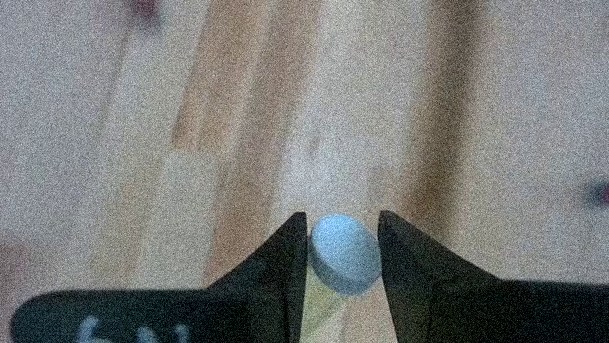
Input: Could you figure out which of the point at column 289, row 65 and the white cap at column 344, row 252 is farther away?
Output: the point at column 289, row 65
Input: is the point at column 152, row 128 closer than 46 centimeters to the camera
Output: yes
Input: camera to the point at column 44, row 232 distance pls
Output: 19.1 centimeters
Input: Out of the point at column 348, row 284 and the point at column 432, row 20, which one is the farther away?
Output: the point at column 432, row 20
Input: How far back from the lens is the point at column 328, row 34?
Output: 24.4 centimeters
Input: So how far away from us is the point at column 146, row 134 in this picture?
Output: 20.9 centimeters
